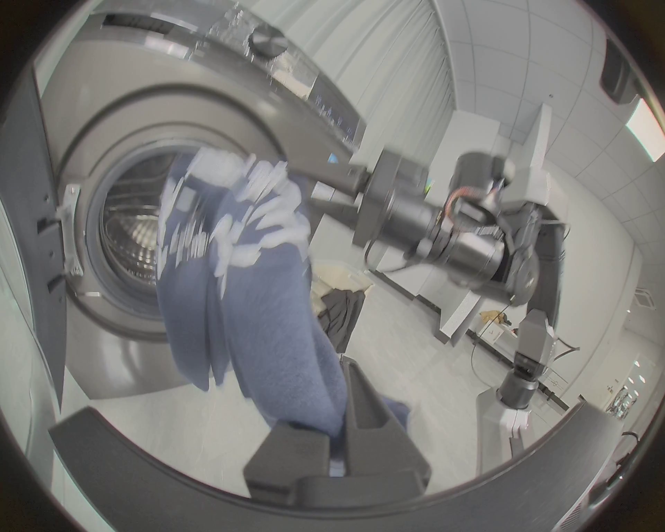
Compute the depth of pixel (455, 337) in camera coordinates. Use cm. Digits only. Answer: 154.7
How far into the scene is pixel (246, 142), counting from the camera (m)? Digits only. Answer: 0.235
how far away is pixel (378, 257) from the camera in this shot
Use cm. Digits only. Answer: 248.2
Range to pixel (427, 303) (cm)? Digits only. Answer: 247.4
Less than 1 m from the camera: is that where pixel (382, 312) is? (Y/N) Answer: N.
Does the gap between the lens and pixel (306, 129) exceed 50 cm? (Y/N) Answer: N.
